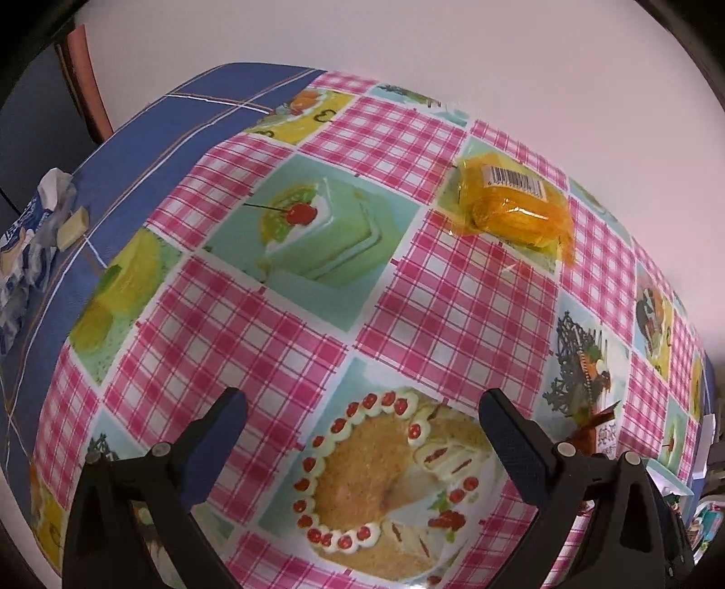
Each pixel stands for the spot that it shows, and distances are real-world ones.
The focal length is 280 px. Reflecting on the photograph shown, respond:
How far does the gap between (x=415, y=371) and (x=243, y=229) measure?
0.481 ft

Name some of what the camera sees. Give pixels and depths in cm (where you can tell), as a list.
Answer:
- crumpled blue-and-white wrapper [32, 231]
- yellow wrapped snack [514, 206]: 16.0 cm

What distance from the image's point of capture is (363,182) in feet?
0.66

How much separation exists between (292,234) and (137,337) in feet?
0.42

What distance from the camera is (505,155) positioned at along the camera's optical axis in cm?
22.7

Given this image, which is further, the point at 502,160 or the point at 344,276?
the point at 502,160

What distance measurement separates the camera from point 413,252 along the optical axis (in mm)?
182

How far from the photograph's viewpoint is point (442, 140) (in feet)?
0.75

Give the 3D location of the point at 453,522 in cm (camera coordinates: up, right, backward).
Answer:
(-12.4, 5.4, -12.2)

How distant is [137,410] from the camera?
0.402 feet

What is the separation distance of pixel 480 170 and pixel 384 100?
16.1 cm

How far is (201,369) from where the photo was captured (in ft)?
0.46

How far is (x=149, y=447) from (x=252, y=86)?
414 millimetres

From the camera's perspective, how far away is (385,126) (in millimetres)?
233

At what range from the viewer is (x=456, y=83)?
0.739ft

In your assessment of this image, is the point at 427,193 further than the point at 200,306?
Yes

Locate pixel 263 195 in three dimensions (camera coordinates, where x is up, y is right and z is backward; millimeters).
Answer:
(87, -74, -187)

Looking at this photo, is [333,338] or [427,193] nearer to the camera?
[333,338]
